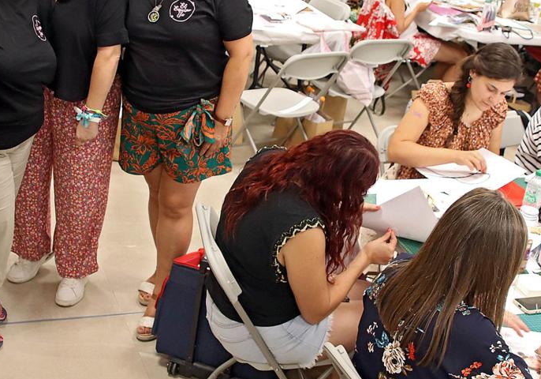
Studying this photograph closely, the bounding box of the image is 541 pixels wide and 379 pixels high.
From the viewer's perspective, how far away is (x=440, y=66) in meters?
6.70

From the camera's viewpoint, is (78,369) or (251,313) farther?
(78,369)

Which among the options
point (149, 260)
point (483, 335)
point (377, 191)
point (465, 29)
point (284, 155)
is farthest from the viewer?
point (465, 29)

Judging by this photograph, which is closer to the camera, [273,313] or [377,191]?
[273,313]

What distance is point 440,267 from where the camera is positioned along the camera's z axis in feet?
6.48

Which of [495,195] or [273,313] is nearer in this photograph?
[495,195]

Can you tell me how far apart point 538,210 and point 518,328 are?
2.90ft

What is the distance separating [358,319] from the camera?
2.82 m

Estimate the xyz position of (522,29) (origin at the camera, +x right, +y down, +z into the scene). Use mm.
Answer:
(2043, -1295, 6351)

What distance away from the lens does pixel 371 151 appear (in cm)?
227

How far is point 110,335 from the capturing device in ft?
10.9

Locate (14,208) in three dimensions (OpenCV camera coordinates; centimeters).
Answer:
(-98, 7, 312)

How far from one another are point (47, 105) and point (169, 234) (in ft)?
2.37

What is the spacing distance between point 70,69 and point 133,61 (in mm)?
239

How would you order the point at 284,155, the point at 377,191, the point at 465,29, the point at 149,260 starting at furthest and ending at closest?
the point at 465,29, the point at 149,260, the point at 377,191, the point at 284,155

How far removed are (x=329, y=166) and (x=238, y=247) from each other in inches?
15.8

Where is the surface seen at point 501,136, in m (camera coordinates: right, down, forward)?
(1.12, -0.26, 3.82)

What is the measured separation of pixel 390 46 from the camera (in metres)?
5.11

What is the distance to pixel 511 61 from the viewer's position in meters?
3.18

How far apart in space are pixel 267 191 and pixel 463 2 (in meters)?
5.07

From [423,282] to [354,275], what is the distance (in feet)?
1.84

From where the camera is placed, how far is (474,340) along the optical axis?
6.35ft

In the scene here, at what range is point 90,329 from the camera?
11.0ft
